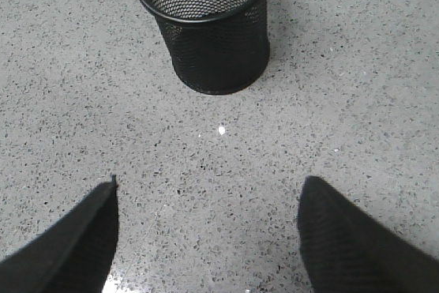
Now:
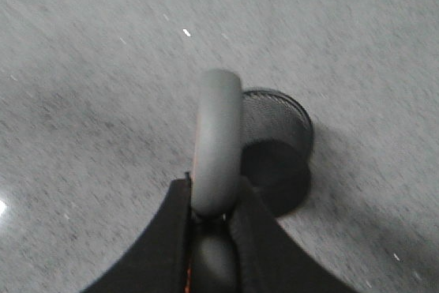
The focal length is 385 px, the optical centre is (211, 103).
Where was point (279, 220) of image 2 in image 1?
[236, 96]
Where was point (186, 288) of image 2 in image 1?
on the gripper
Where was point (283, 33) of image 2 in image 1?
out of view
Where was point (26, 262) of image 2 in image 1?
out of view
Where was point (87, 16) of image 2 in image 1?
out of view
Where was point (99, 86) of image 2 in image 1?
out of view
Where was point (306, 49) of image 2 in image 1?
out of view
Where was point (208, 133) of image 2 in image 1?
moved
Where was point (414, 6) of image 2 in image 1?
out of view
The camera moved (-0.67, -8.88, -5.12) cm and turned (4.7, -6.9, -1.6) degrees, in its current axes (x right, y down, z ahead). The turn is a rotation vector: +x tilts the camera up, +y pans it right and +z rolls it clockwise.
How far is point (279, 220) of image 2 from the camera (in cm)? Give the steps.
Same point in image 1: (236, 96)
Lens distortion: small
Without the rotation = (236, 96) rotated by (-4.7, 6.9, 1.6) degrees = (283, 129)
Shift in y = 129 − 220 = -91 px
Pixels from centre = 129 − 103 = 26 px
Depth = (focal length × move down − pixels from centre × move ahead) ÷ shift = (385 × (-8.88) − 26 × (-5.12)) ÷ (-91) = (-3418.8 − (-133.12)) ÷ (-91) = -3285.68 ÷ (-91) = 36.1 cm
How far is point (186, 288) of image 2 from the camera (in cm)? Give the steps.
Same point in image 1: it moves with the camera, so can't triangulate
Depth by eye ≈ 8.1 cm
